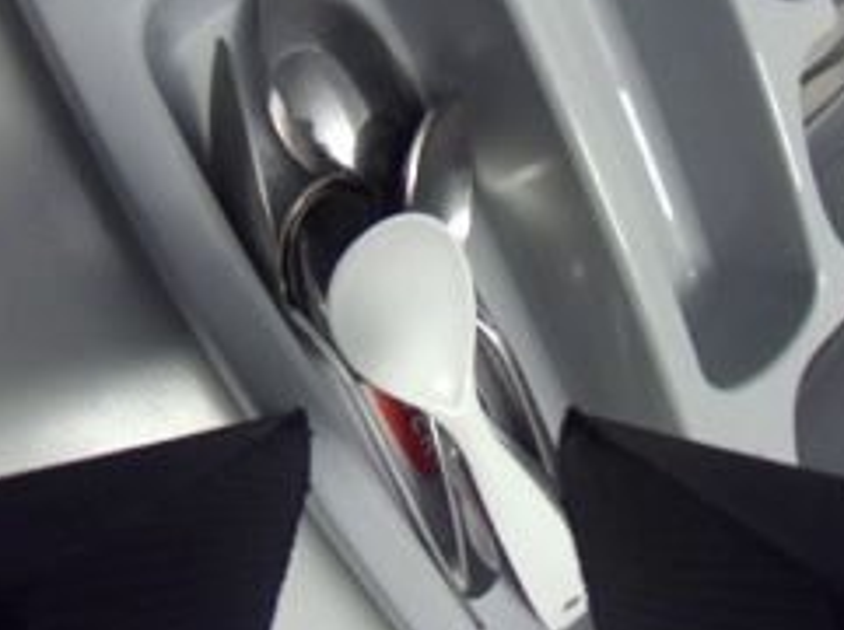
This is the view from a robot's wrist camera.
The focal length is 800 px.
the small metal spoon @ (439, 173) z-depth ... 141 mm
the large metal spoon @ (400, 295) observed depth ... 133 mm
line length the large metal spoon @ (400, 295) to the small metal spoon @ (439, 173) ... 23 mm
